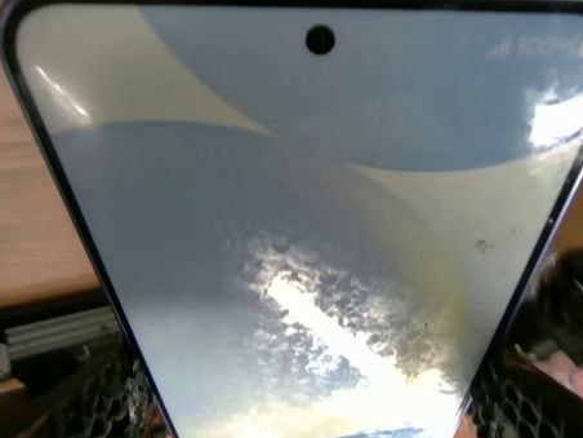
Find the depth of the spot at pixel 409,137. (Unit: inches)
It's roughly 2.2 inches from the lens.
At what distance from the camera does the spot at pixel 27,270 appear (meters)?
Approximately 0.300 meters.
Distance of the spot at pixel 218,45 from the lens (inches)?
2.0 inches, roughly.
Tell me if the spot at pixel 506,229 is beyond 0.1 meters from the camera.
No.
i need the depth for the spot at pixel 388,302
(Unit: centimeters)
Its depth is about 7.5 centimeters.
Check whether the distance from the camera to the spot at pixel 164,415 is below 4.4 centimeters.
No.
